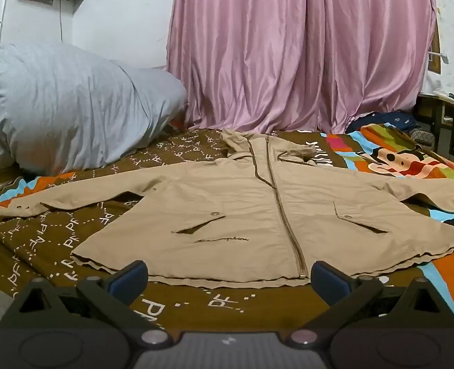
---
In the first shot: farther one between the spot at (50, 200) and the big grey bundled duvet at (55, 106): big grey bundled duvet at (55, 106)
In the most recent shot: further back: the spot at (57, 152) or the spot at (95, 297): spot at (57, 152)
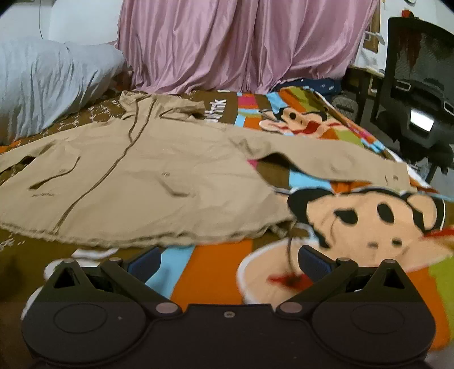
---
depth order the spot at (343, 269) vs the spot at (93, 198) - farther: spot at (93, 198)
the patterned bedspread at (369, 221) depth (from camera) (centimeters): 24
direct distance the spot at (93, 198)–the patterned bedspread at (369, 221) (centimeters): 40
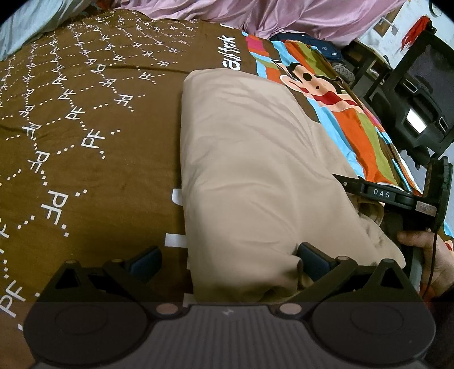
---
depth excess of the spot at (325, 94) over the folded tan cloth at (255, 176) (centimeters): 42
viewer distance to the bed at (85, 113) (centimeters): 22
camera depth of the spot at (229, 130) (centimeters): 18
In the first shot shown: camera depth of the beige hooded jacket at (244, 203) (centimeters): 50
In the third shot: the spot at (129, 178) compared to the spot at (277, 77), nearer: spot at (129, 178)
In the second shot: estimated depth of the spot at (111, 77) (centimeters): 84
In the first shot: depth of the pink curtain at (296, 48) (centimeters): 121
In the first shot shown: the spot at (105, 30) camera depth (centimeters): 141
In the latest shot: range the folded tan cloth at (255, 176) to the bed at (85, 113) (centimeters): 25
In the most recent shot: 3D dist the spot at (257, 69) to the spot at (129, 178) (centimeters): 53
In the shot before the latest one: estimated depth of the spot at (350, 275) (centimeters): 7
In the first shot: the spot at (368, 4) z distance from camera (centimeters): 112
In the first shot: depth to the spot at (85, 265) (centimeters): 29
